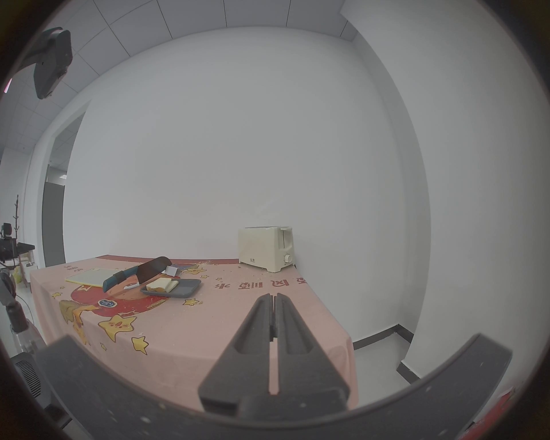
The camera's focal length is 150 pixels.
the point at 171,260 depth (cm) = 69.1
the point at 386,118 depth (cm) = 83.2
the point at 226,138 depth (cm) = 75.4
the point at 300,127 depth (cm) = 78.1
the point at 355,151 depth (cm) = 79.4
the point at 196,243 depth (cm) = 72.2
